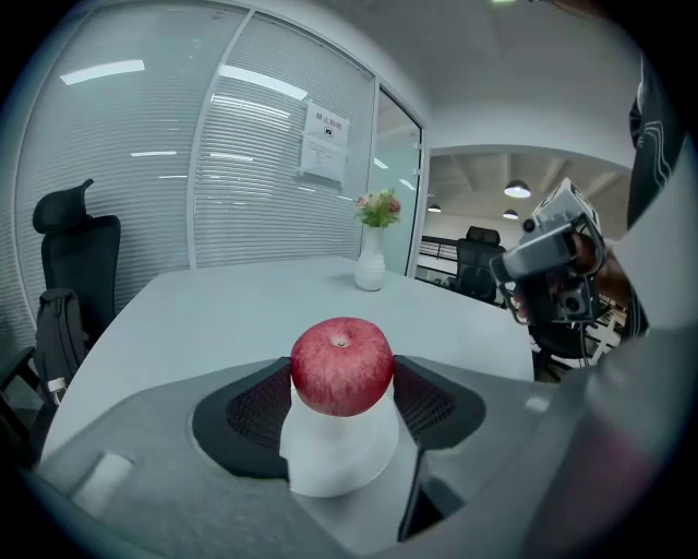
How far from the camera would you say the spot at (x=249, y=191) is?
Around 691 millimeters.
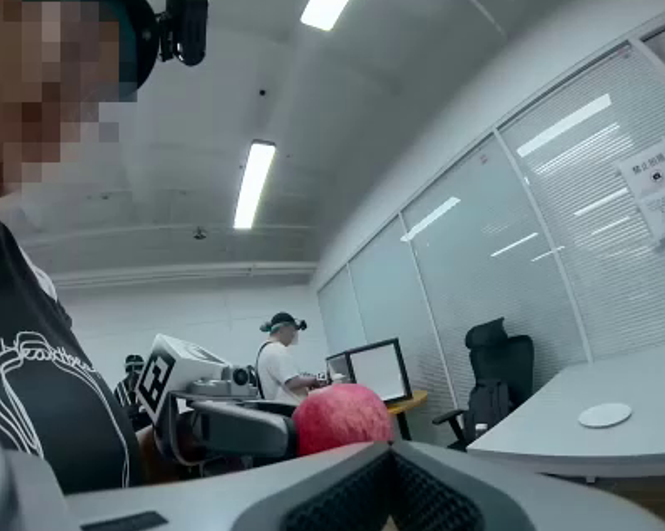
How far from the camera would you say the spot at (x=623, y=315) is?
Around 741 millimeters.
